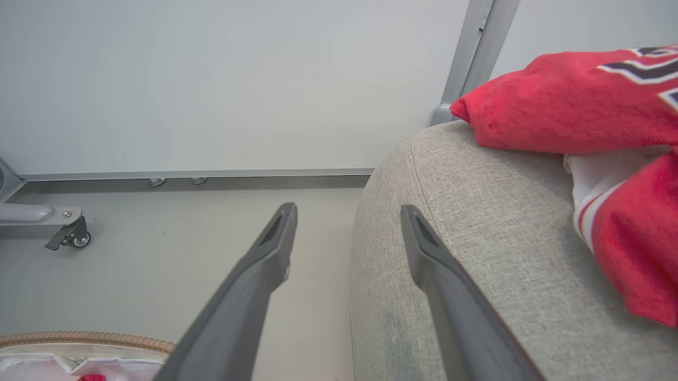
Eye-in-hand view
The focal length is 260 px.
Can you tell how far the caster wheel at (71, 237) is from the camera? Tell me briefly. I'd say 496 mm.
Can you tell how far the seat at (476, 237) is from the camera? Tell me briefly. I'd say 152 mm.
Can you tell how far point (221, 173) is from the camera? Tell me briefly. I'd say 601 mm.
